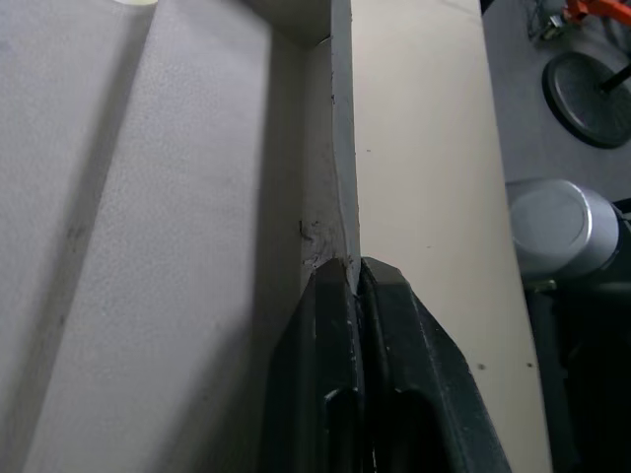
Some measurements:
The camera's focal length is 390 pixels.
> Could you estimate how far point x=14, y=322 is from the camera?
87 mm
> Estimate the real-world distance between point x=488, y=80 and point x=185, y=228.
171 mm
> Between point x=74, y=110 and point x=488, y=80, which is nearer the lens?
point x=74, y=110
> I'd like the distance from the camera to point x=185, y=228.
105 mm
> From where this photo was taken, how far away is point x=450, y=199?
160 mm
